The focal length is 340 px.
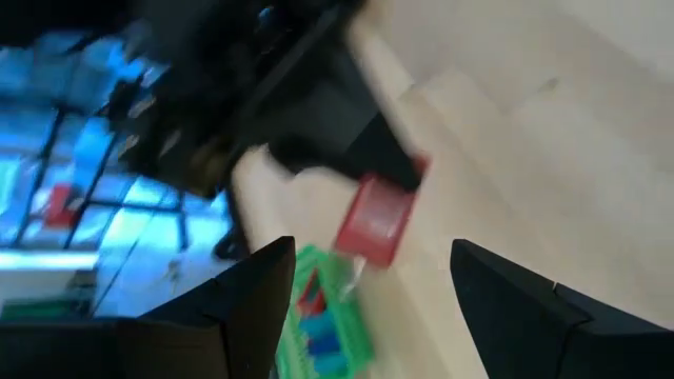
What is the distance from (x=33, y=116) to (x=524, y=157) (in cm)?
419.6

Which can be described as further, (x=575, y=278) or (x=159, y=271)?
(x=159, y=271)

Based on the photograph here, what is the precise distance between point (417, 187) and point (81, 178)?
2.68 meters

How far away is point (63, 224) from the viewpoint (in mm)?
2207

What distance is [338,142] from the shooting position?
0.478 feet

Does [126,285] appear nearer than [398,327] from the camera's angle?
No

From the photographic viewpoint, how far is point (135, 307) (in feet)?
11.10

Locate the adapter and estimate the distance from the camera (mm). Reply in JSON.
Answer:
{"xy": [375, 219], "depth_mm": 155}

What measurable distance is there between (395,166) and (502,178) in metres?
0.21

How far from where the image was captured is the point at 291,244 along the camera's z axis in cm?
10.2

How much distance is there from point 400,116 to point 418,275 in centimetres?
18.8

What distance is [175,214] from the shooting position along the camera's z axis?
3.05m

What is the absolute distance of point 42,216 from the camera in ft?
6.94

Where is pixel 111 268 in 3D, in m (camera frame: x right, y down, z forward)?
(-2.721, 0.901, 4.013)

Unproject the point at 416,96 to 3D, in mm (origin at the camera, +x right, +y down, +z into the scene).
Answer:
(90, -114, 401)

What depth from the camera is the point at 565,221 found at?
10.94 inches

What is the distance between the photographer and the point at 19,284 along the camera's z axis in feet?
13.02

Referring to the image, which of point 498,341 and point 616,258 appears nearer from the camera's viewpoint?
point 498,341
